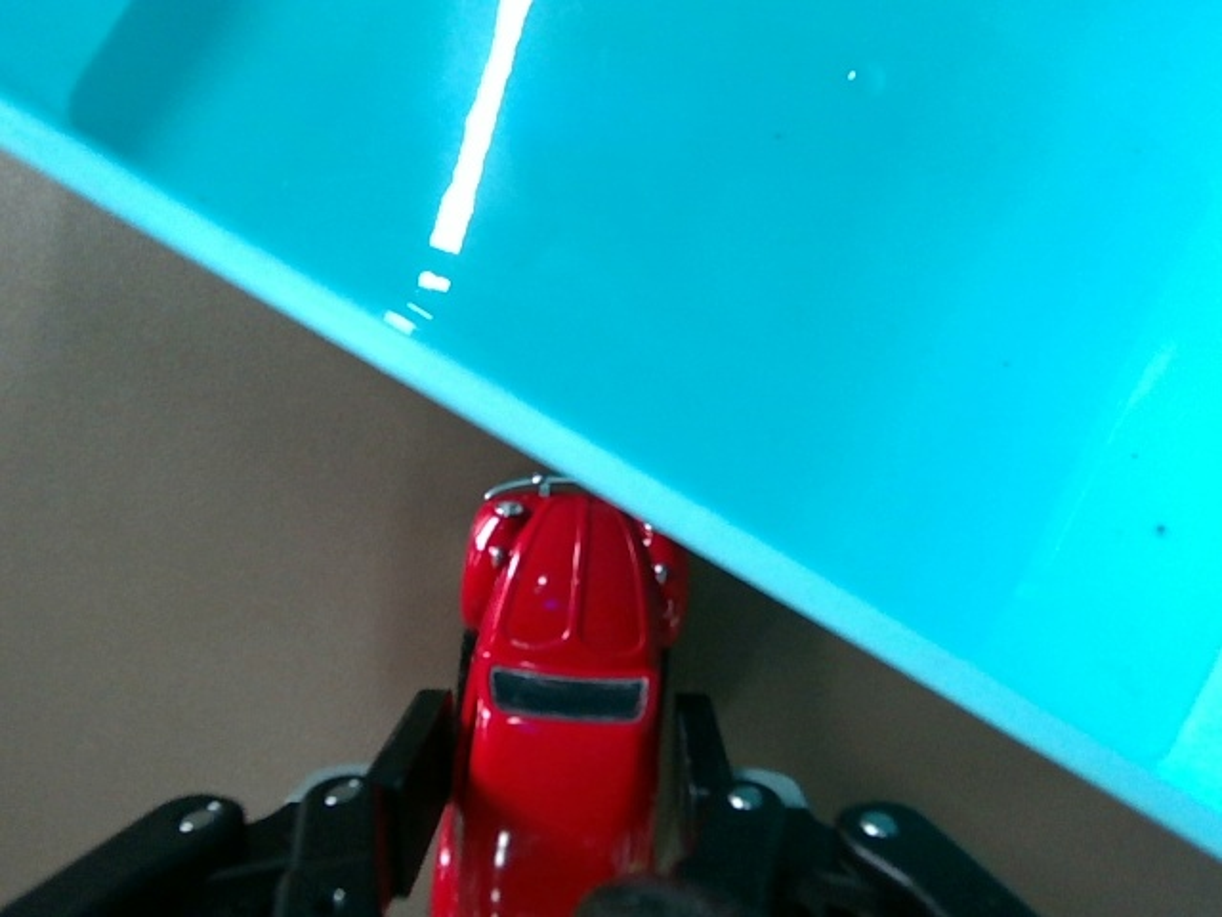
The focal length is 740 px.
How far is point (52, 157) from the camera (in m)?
0.15
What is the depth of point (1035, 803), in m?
0.17
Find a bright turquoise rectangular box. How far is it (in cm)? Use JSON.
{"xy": [837, 281], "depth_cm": 17.0}
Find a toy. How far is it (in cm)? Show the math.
Location: (575, 591)
Edge pixels: (461, 693), (661, 713)
Span in the image = √((661 - 461)² + (713 - 693)²) = 201 px
Actual span ≈ 3.6 cm
Depth = focal length · actual span / span in the image = 740 · 3.6 / 201 = 13.3 cm
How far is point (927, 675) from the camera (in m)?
0.17
